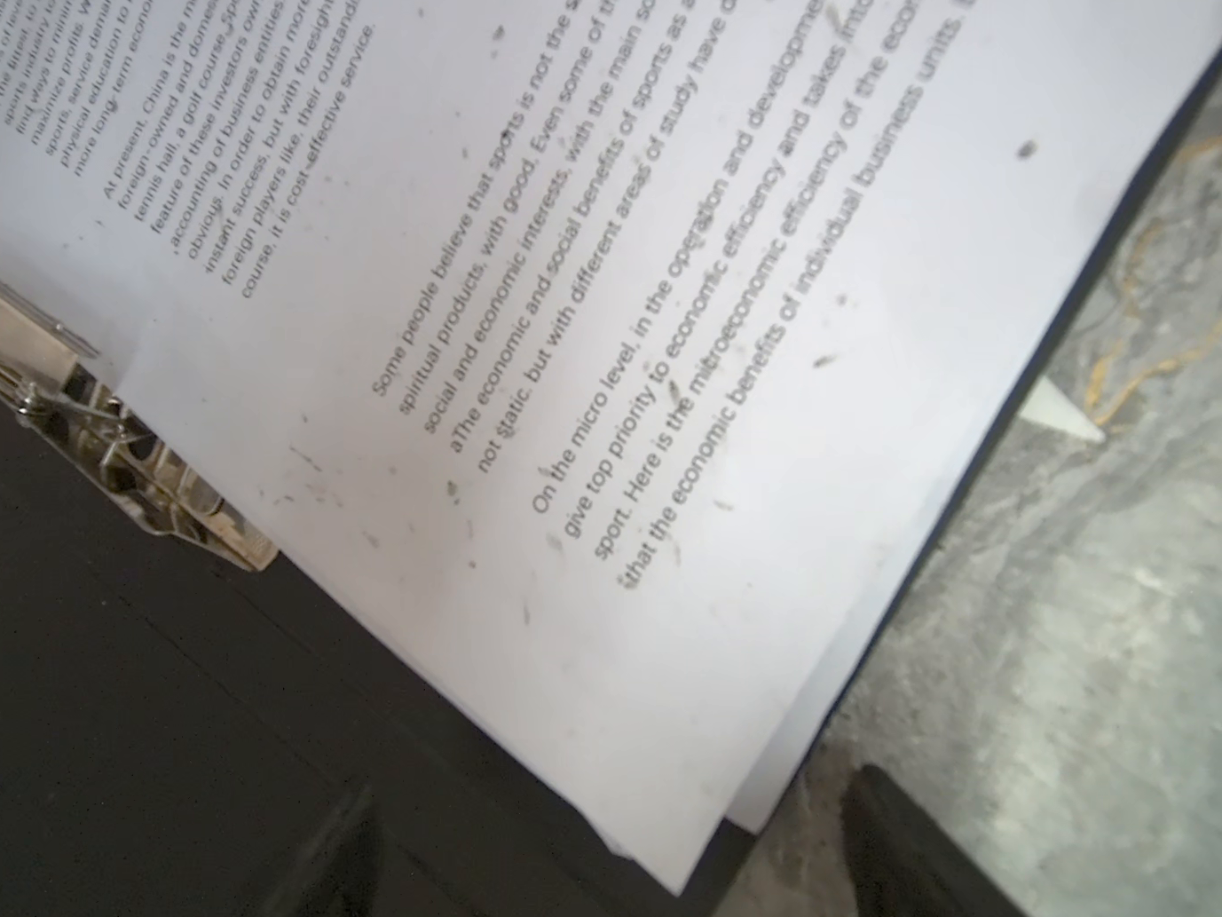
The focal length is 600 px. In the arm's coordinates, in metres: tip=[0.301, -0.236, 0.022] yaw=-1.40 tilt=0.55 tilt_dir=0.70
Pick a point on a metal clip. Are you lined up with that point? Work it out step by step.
Metal clip: pixel (15, 349)
Spot straight below the gripper: (620, 778)
Gap right in the image ≈ -0.110 m
Gap up in the image ≈ 0.071 m
Image right, in the arm's axes = (cos(yaw), sin(yaw)) = (cos(-1.40), sin(-1.40)) = (0.170, -0.985)
Image up, in the arm's axes = (-sin(yaw), cos(yaw)) = (0.985, 0.170)
Move = gap right × image right + gap up × image up = -0.110 × (0.170, -0.985) + 0.071 × (0.985, 0.170) = (0.051, 0.120) m
Goal = tip + move = (0.301, -0.236) + (0.051, 0.120) = (0.352, -0.116) m
Length of the move = √(0.051² + 0.120²) = 0.130 m
Lined up (within 0.02 m)? 0.130 ≥ 0.02, so no
